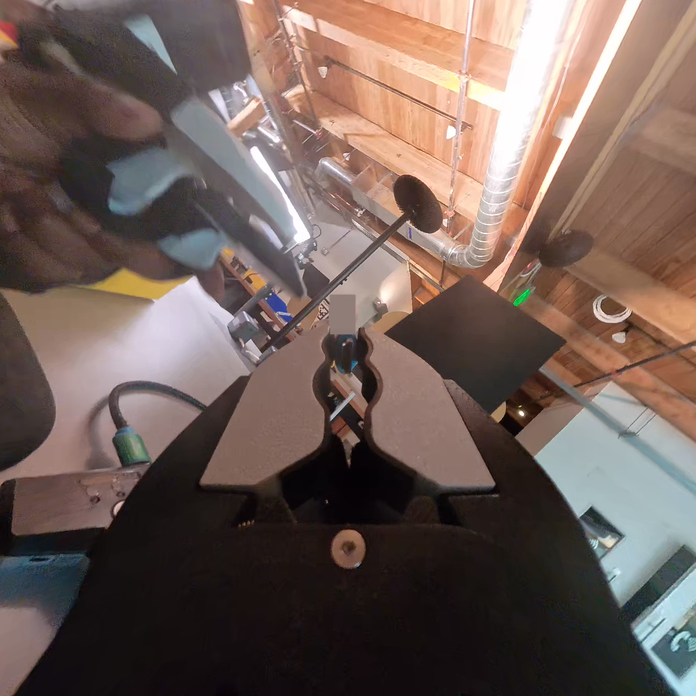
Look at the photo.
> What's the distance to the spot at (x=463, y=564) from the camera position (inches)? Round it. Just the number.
2
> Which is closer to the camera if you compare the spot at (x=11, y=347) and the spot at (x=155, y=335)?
spot at (x=11, y=347)
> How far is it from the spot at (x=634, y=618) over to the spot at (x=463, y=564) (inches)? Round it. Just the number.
219
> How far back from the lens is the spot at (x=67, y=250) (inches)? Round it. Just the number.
5
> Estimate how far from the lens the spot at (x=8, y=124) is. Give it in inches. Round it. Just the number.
4
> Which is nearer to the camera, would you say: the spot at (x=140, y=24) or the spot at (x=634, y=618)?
spot at (x=140, y=24)
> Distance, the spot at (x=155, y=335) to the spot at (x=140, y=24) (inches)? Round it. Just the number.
14
